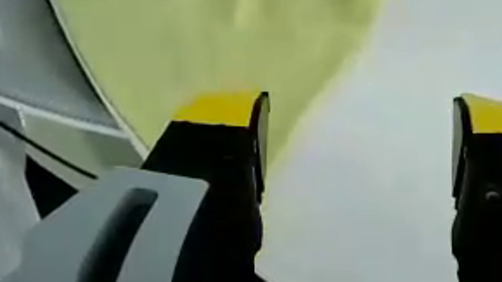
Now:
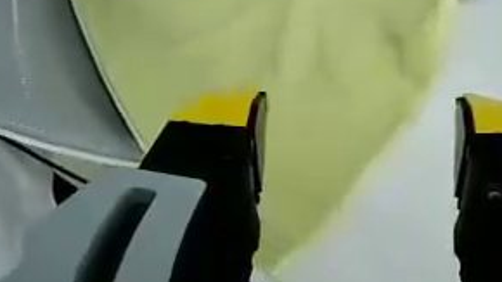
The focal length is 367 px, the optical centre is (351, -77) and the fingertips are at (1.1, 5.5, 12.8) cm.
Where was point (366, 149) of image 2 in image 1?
[309, 87]
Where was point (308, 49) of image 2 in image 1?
[258, 1]
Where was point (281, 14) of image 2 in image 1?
out of view
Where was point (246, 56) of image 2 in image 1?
[204, 14]
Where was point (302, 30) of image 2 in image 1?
out of view
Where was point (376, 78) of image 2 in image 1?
[319, 21]
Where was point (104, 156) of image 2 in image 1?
[74, 119]
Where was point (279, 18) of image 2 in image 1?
out of view
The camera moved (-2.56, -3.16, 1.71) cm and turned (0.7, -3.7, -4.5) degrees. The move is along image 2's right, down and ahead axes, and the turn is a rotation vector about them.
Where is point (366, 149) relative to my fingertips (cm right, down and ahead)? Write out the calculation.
Match in image 1: (309, 87)
Lens distortion: too large to triangulate
Depth: about 17.3 cm
Right of the camera: about 0.8 cm
Down from the camera: about 12.4 cm
Offset = (right, down, depth) - fingertips = (0.8, 12.4, 17.3) - (1.1, 5.5, 12.8) = (-0.3, 6.9, 4.5) cm
Would closing now pinch that exact spot? no
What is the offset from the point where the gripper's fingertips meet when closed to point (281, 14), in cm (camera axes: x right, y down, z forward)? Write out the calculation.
Match in image 1: out of view, so can't triangulate
Depth: about 25.9 cm
Right of the camera: about -5.1 cm
Down from the camera: about 6.7 cm
Offset = (right, down, depth) - fingertips = (-5.1, 6.7, 25.9) - (1.1, 5.5, 12.8) = (-6.2, 1.2, 13.1) cm
Would closing now pinch that exact spot? no
